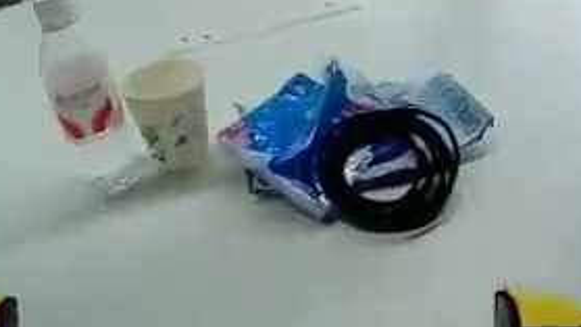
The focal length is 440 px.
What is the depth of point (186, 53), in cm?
59.3
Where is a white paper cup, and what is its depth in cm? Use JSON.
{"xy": [165, 90], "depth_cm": 36.4}
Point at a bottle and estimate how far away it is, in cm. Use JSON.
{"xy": [78, 78], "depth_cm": 30.7}
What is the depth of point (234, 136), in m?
0.348
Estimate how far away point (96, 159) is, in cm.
34.4
